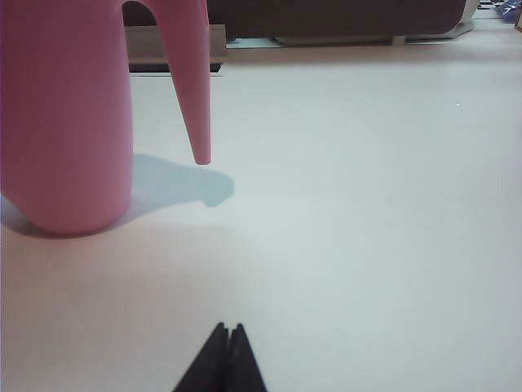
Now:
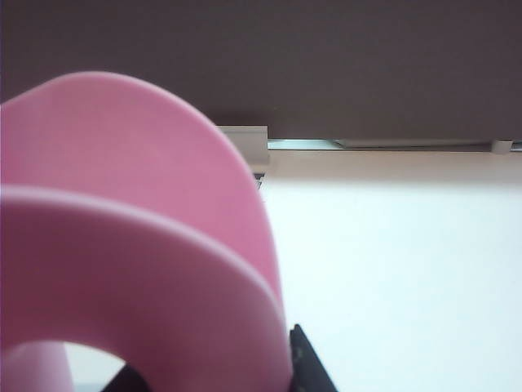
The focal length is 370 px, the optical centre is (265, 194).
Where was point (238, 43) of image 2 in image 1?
out of view
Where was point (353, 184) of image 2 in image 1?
[287, 65]
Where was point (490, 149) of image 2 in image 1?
[391, 44]
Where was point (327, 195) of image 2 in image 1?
[267, 71]
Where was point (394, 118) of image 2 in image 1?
[320, 18]
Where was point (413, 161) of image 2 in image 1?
[334, 52]
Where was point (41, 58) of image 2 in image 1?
out of view
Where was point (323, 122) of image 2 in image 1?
[267, 22]
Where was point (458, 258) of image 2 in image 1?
[343, 96]
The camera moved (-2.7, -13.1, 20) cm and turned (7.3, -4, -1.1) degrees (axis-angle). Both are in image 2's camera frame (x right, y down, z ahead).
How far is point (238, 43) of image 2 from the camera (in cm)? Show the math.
Same point in image 1: out of view, so can't triangulate
Depth ≈ 51.3 cm
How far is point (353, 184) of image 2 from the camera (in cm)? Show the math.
Same point in image 1: (287, 65)
Lens distortion: small
Corrected for the turn = (287, 65) rotated by (-7.3, 4, 1.1) degrees = (314, 116)
Shift in y = 116 - 184 = -68 px
Pixels from centre = 116 - 194 = -78 px
Depth = (focal length · move down - pixels from centre · move ahead) / shift = (370 · (-13.1) - (-78) · 20) / (-68) = (-4847 - (-1560)) / (-68) = -3287 / (-68) = 48.3 cm
